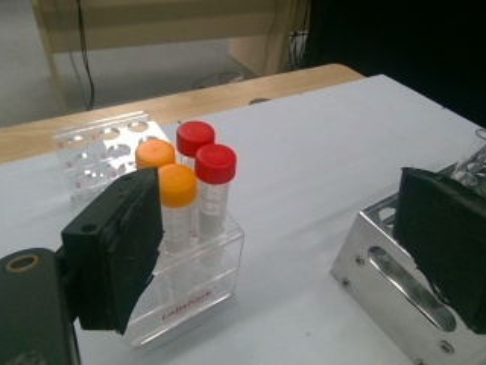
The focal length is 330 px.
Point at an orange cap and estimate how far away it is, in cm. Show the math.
Position in the image: (176, 175)
Edge pixels: (176, 165), (176, 207)
Apparent span = 207 - 165 = 42 px
True span: about 2.1 cm
Depth = focal length * true span / apparent span = 330 * 2.1 / 42 = 16.5 cm
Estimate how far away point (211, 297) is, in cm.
23.0
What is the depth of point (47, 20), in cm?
122.7
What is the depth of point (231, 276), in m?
0.228
